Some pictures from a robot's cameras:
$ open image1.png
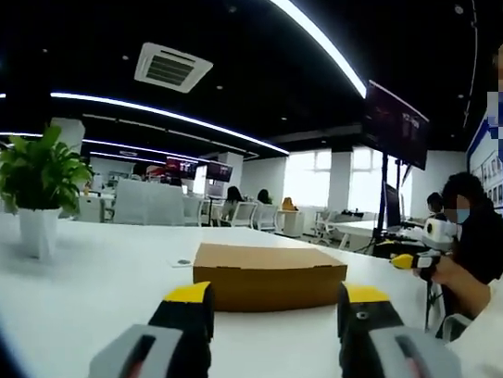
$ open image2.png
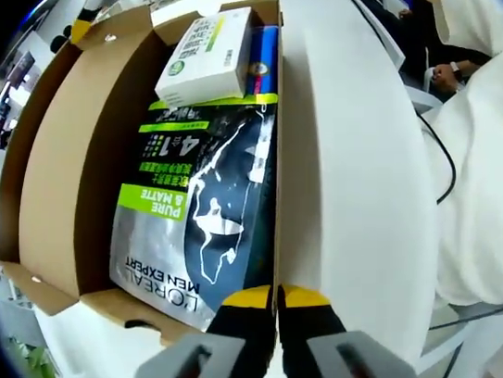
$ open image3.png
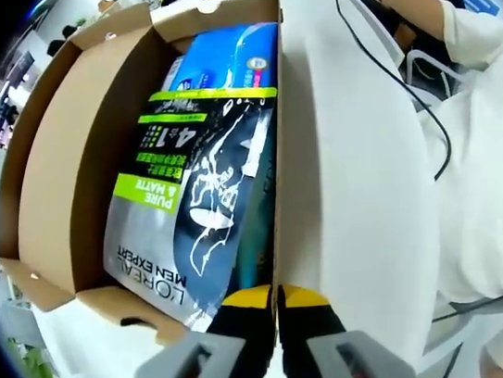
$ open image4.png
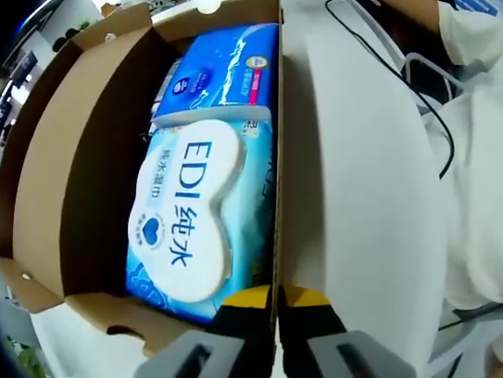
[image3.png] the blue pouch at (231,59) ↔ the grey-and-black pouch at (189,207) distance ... 13 cm
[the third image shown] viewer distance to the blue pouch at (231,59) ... 14 cm
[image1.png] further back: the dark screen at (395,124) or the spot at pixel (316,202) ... The spot at pixel (316,202)
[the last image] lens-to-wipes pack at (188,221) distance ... 10 cm
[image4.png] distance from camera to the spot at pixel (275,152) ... 13 cm
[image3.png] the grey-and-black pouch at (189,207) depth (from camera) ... 11 cm
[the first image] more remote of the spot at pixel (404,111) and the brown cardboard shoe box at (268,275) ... The spot at pixel (404,111)
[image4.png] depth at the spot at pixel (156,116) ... 14 cm
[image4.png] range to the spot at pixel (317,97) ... 18 cm
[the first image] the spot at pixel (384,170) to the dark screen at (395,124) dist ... 28 cm
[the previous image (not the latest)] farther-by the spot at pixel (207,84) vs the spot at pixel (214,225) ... 3 cm
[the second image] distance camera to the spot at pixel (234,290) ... 10 cm
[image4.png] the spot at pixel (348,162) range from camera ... 16 cm
